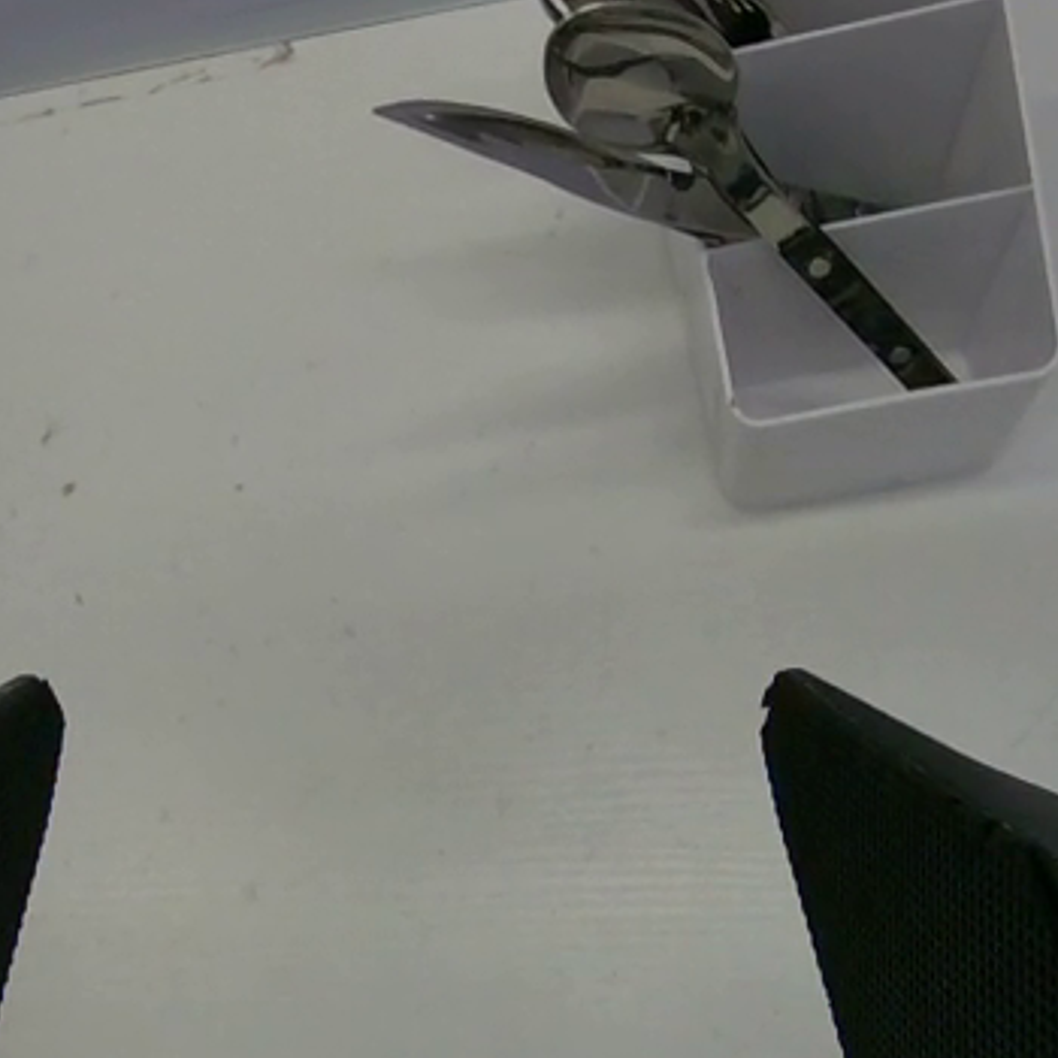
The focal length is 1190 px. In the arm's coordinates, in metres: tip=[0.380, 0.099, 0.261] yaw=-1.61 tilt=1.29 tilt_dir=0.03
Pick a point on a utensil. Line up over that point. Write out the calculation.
Utensil: at (636, 71)
Where the gripper would land: (596, 897)
Error right in the picture: about 0.033 m
Error up in the picture: about 0.170 m
Picture right, in the arm's axes = (cos(yaw), sin(yaw)) = (cos(-1.61), sin(-1.61)) = (-0.039, -0.999)
Picture up, in the arm's axes = (-sin(yaw), cos(yaw)) = (0.999, -0.039)
Move = error right * picture right + error up * picture up = 0.033 * (-0.039, -0.999) + 0.170 * (0.999, -0.039) = (0.169, -0.040) m
New position = tip + move = (0.380, 0.099) + (0.169, -0.040) = (0.549, 0.059) m
Distance to move = sqrt(0.169^2 + (-0.040)^2) = 0.174 m
Lined up already (within 0.02 m)? 0.174 >= 0.02, so no
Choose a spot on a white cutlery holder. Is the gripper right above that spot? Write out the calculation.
White cutlery holder: at (887, 101)
Where the gripper would land: (596, 897)
Error right in the picture: about 0.107 m
Error up in the picture: about 0.219 m
Picture right, in the arm's axes = (cos(yaw), sin(yaw)) = (cos(-1.61), sin(-1.61)) = (-0.039, -0.999)
Picture up, in the arm's axes = (-sin(yaw), cos(yaw)) = (0.999, -0.039)
Move = error right * picture right + error up * picture up = 0.107 * (-0.039, -0.999) + 0.219 * (0.999, -0.039) = (0.215, -0.115) m
New position = tip + move = (0.380, 0.099) + (0.215, -0.115) = (0.595, -0.016) m
Distance to move = sqrt(0.215^2 + (-0.115)^2) = 0.244 m
Lined up (within 0.02 m)? 0.244 >= 0.02, so no
